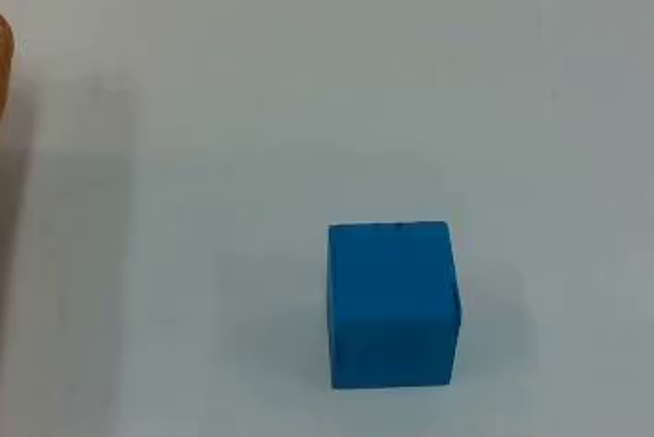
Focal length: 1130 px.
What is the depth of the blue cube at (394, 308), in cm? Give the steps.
Real size ≈ 6.8 cm
Endpoints: (394, 222), (394, 387)
Size in pixels = 387 − 222 = 165 px
Depth = focal length × real size / size in pixels = 1130 × 6.8 / 165 = 46.6 cm
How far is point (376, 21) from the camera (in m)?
0.63
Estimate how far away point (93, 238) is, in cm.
52.2
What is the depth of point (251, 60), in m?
0.61
